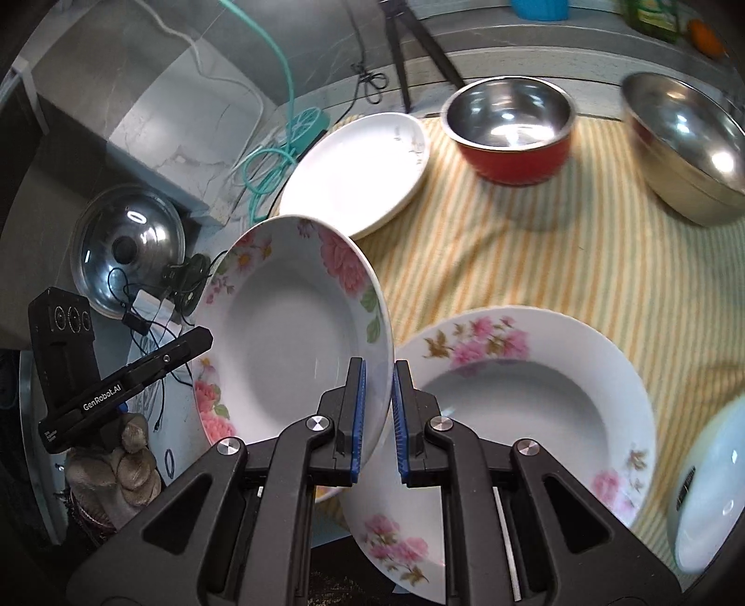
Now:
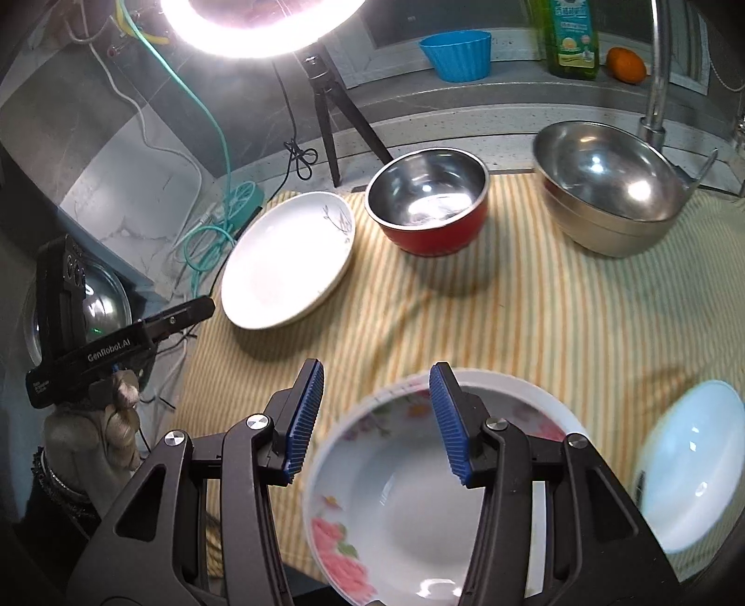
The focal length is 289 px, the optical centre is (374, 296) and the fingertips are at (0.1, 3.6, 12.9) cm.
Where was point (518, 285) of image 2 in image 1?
[599, 230]
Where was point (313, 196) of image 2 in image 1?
[384, 117]
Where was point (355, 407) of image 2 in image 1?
[414, 337]
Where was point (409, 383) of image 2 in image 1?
[477, 316]
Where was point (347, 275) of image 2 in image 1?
[417, 197]
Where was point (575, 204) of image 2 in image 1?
[666, 154]
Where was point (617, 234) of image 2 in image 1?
[705, 196]
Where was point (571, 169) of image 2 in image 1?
[656, 122]
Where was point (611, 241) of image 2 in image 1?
[697, 204]
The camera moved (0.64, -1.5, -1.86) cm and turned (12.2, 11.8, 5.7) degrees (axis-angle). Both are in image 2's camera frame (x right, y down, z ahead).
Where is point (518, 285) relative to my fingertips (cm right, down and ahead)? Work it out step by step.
Match in image 1: (599, 230)
Lens distortion: too large to triangulate
Depth by eye ≈ 21.4 cm
Right of the camera ≈ 11.7 cm
Down from the camera ≈ -0.9 cm
Offset = (right, down, depth) − fingertips = (11.7, -0.9, 21.4) − (0.1, 3.6, 12.9) = (11.6, -4.5, 8.5) cm
Would closing now pinch that exact spot? no
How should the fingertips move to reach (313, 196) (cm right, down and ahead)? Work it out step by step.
Match in image 1: (384, 117)
Lens distortion: too large to triangulate
Depth by eye ≈ 33.2 cm
Right of the camera ≈ -7.4 cm
Down from the camera ≈ -12.1 cm
Offset = (right, down, depth) − fingertips = (-7.4, -12.1, 33.2) − (0.1, 3.6, 12.9) = (-7.5, -15.7, 20.3) cm
Would closing now pinch that exact spot? no
